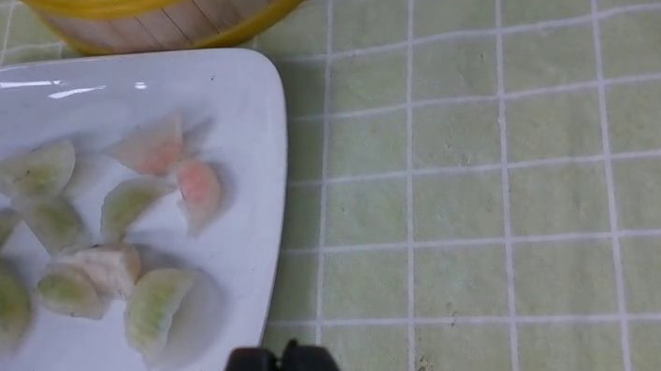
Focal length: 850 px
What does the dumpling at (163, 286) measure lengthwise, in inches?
1.8in

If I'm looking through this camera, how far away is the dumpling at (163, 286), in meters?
0.448m

